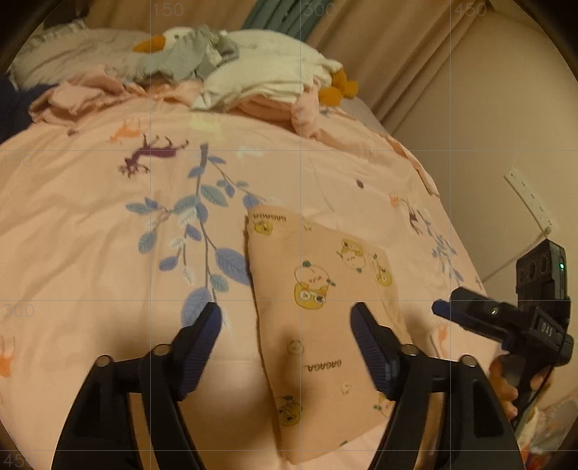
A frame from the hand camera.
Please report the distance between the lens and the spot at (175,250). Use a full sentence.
The camera is separated from the spot at (175,250) by 192 millimetres.

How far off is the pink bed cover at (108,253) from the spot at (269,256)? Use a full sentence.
Measured in 3D, the distance from the spot at (269,256) to the pink bed cover at (108,253) is 157 millimetres.

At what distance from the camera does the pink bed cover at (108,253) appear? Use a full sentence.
The pink bed cover at (108,253) appears at a camera distance of 154 millimetres.

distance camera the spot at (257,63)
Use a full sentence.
Measured from the camera, the spot at (257,63) is 371 millimetres away.

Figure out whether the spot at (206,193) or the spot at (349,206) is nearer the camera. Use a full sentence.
In this photo, of the spot at (349,206) and the spot at (206,193), the one closer to the camera is the spot at (206,193).

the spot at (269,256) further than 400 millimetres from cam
No.

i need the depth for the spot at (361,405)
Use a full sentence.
The spot at (361,405) has a depth from the camera of 157 millimetres.

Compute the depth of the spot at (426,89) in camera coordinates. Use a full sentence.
Along the camera's viewing axis, the spot at (426,89) is 1082 millimetres out.

